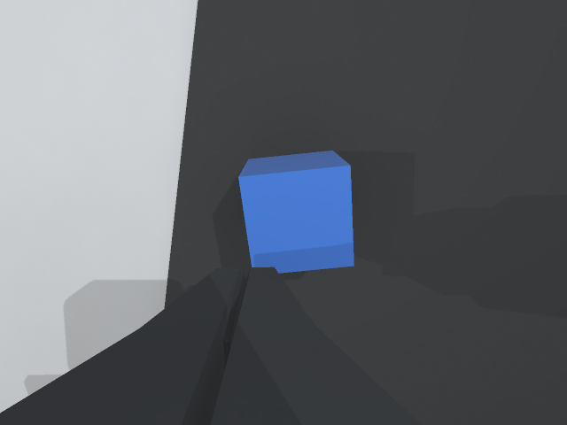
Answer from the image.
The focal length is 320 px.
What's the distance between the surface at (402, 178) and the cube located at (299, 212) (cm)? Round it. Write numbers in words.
six centimetres
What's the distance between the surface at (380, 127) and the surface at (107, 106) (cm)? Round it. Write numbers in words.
eleven centimetres
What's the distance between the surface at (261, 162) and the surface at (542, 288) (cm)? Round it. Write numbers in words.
fourteen centimetres
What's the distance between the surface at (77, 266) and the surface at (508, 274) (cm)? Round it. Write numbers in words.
twenty centimetres
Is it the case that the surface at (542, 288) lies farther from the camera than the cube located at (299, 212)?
yes
